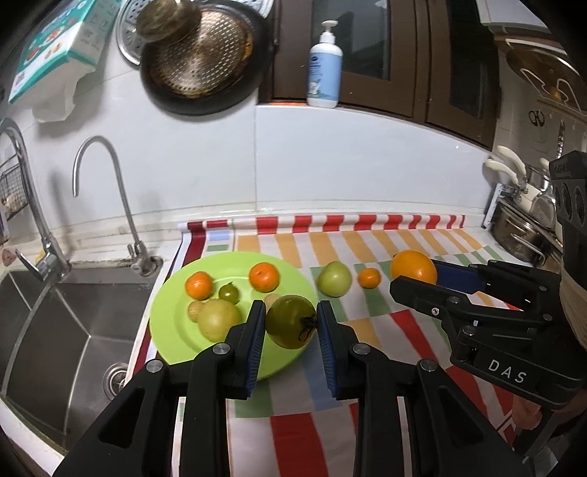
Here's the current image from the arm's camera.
### narrower than 7cm, the big green fruit at <335, 280>? Return a boolean.
true

### how far the big green fruit at <335, 280> from the soap bottle at <325, 68>
Roughly 36.0cm in a straight line.

### distance camera the soap bottle
Looks like 30.1cm.

